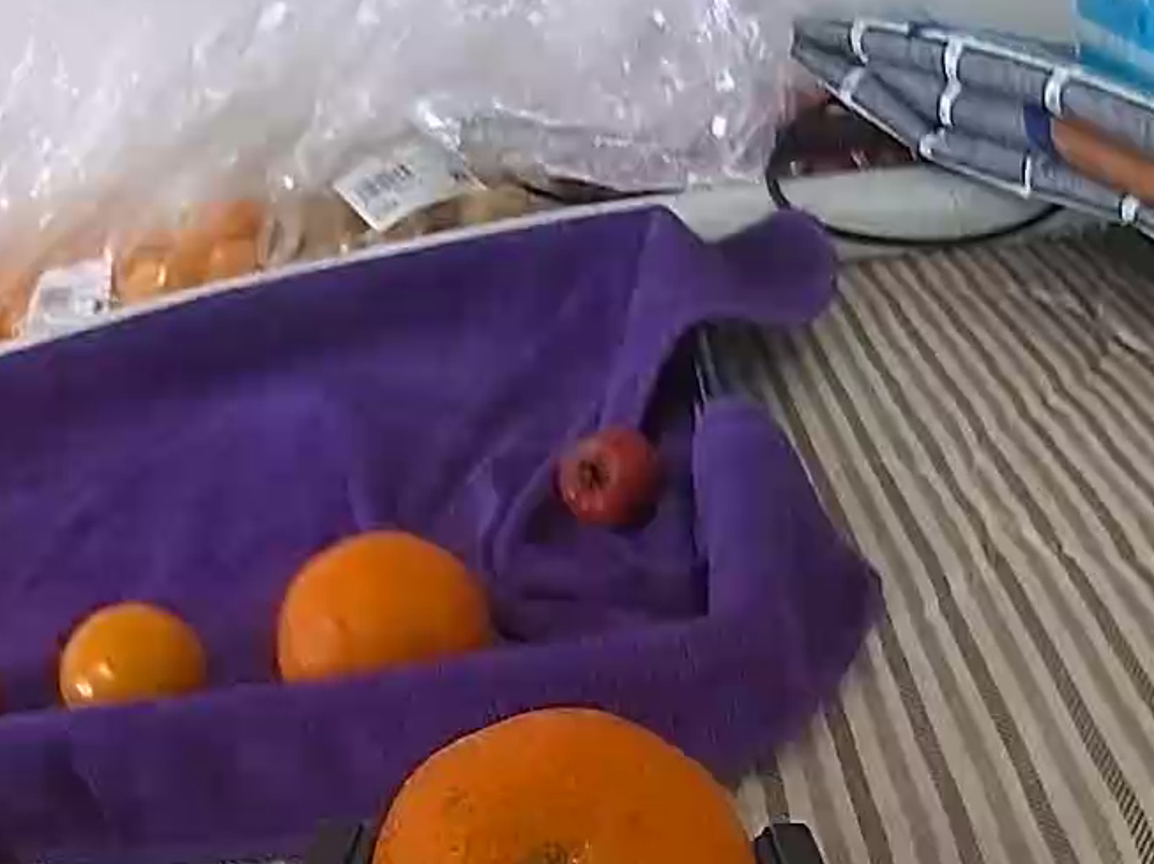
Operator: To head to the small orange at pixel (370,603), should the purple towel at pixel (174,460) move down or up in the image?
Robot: down
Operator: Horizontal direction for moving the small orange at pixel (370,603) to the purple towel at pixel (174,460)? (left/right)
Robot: left
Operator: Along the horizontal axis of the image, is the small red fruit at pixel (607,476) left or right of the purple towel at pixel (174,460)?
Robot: right
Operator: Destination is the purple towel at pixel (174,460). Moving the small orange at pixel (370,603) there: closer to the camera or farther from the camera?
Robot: farther
